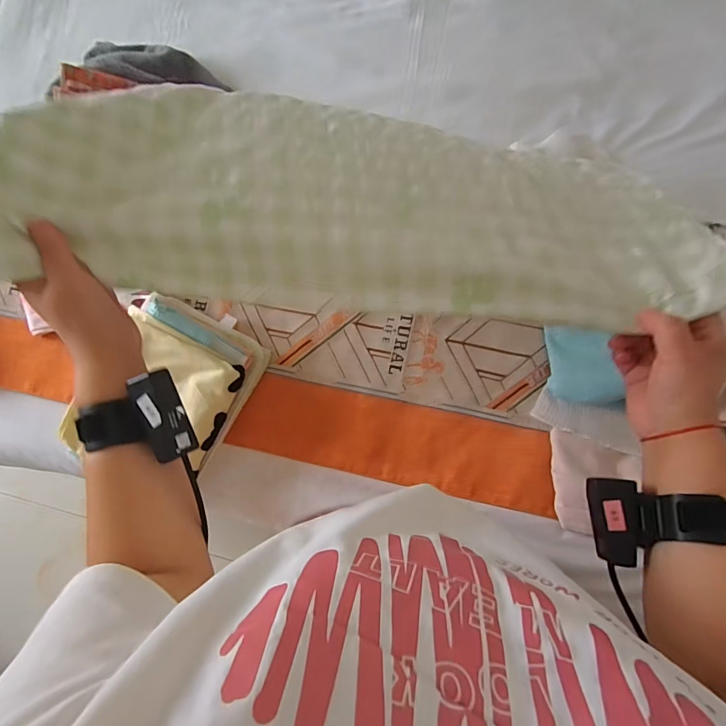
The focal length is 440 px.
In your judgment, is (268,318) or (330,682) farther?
(268,318)

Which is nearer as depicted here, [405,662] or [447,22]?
[405,662]

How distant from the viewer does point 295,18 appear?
83.5 cm

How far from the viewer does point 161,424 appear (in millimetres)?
319

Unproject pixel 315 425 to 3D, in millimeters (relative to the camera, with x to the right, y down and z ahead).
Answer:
(-81, 106, 710)

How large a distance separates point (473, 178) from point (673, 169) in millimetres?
469

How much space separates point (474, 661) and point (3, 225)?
1.399ft

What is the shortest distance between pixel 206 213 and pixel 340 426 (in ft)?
1.384

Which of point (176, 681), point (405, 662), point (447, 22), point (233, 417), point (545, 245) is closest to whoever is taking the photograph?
point (176, 681)

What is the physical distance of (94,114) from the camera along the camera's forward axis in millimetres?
391

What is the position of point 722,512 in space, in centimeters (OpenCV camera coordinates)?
(26.4, 11.3, 34.2)

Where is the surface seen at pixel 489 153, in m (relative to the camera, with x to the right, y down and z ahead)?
(0.127, -0.211, 0.494)

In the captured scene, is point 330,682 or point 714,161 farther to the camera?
point 714,161

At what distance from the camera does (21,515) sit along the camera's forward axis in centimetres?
135.2

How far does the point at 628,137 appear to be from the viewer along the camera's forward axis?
0.760m

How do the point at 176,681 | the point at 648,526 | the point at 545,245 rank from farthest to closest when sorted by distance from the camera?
the point at 545,245
the point at 648,526
the point at 176,681

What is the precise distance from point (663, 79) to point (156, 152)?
2.475ft

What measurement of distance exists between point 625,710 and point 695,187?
2.559 ft

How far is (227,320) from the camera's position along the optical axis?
0.739 meters

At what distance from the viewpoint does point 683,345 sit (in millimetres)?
377

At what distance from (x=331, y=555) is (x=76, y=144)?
39.4 cm

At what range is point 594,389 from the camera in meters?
0.689

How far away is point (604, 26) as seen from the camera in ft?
2.542
